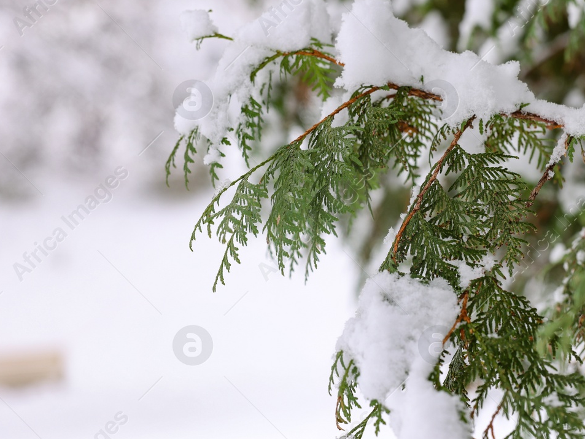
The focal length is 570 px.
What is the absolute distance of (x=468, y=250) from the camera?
110 cm

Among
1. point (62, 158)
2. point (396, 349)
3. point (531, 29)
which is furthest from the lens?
point (62, 158)

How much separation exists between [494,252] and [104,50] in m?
9.08

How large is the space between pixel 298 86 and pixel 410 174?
1.82 meters

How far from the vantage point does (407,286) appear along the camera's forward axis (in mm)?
1116

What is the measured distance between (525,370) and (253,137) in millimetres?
787

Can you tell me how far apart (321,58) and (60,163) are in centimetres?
1148

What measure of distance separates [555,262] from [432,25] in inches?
69.7

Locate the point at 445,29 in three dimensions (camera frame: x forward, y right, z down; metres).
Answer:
(3.03, 0.82, -1.01)

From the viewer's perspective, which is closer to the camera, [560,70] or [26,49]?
[560,70]

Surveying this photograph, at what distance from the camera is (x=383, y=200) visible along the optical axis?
315 cm

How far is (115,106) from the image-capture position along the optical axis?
10.1m

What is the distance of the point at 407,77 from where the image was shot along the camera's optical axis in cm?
122

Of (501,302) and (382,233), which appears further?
(382,233)

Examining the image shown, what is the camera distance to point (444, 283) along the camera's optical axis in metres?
1.10

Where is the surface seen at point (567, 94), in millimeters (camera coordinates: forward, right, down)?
(2839, 1387, -628)

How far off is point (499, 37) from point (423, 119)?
1434 millimetres

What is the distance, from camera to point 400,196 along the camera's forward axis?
3.07 m

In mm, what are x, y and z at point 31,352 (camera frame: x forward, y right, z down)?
(9008, -4009, 2052)

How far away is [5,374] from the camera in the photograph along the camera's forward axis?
8266mm

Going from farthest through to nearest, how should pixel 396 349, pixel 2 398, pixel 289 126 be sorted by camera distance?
pixel 2 398 > pixel 289 126 > pixel 396 349

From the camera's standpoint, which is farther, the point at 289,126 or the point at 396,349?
the point at 289,126

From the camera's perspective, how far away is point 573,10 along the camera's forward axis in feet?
6.11
